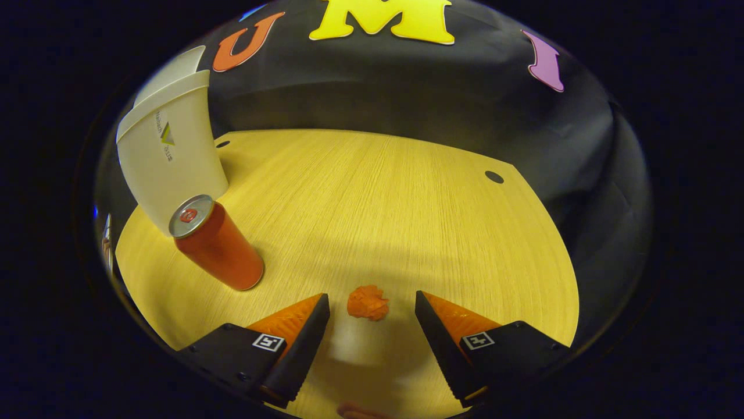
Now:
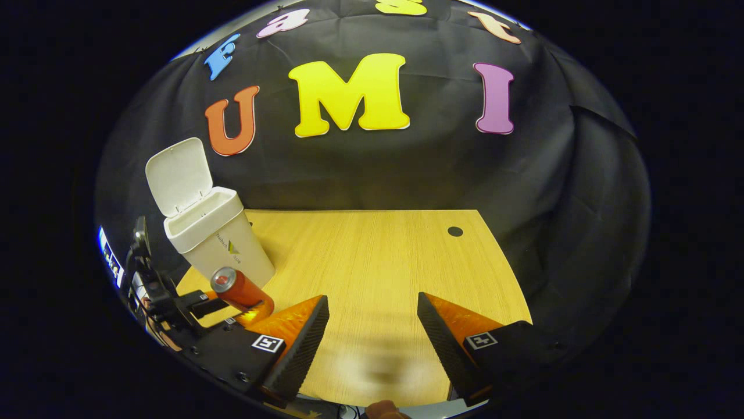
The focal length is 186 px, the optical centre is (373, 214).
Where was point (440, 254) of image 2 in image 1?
[479, 195]
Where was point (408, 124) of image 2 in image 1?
[452, 41]
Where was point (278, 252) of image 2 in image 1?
[244, 165]
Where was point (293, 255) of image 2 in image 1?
[261, 168]
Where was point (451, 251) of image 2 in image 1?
[493, 195]
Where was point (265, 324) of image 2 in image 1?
on the gripper
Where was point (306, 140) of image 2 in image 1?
[320, 42]
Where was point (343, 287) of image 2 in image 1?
[321, 217]
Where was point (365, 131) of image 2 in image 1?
[398, 38]
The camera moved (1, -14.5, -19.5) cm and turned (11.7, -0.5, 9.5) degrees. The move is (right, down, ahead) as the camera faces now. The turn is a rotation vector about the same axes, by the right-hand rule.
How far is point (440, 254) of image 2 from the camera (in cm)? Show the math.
In image 1: (479, 195)
Lens distortion: too large to triangulate
Depth by eye ≈ 53.5 cm
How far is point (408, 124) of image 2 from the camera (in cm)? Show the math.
In image 1: (452, 41)
Lens distortion: too large to triangulate
Depth by eye ≈ 50.1 cm
